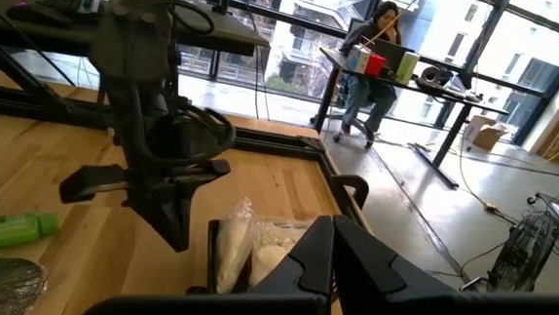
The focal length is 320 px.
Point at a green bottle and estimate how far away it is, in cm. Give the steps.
Pixel: (19, 229)
Opposite edges: (21, 214), (25, 243)
Apparent size = √((25 − 21)² + (243 − 214)²) = 29 px
True size ≈ 3.2 cm
Depth = focal length × true size ÷ apparent size = 320 × 3.2 ÷ 29 = 35.3 cm
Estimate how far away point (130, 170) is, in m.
0.331
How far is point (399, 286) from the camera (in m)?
0.060
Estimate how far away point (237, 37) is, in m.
1.026
